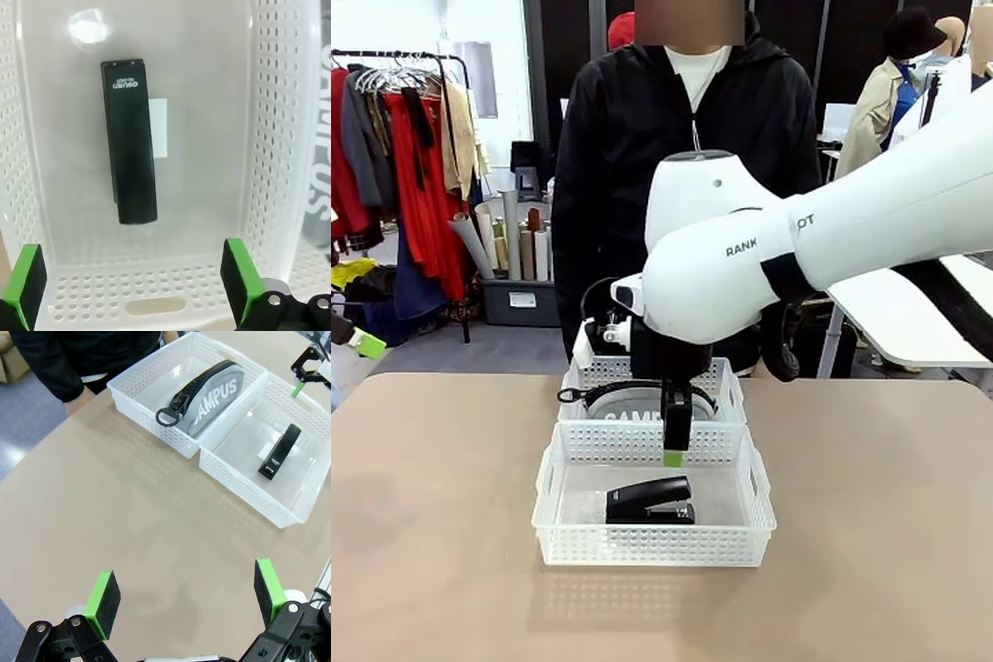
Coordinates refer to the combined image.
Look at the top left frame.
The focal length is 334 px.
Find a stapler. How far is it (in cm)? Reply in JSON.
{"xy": [129, 140], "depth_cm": 22.4}
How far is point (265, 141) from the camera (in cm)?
25.6
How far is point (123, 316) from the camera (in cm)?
25.7
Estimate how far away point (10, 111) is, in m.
0.228
